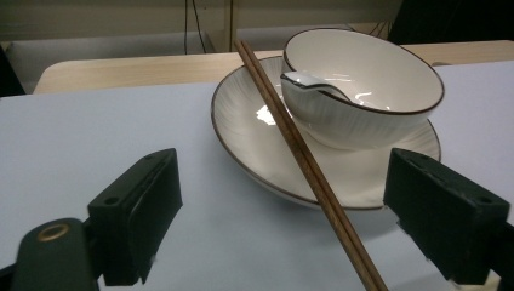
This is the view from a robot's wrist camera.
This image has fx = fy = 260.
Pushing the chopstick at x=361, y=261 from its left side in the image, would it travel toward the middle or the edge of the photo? The edge.
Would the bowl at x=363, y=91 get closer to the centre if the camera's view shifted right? Yes.
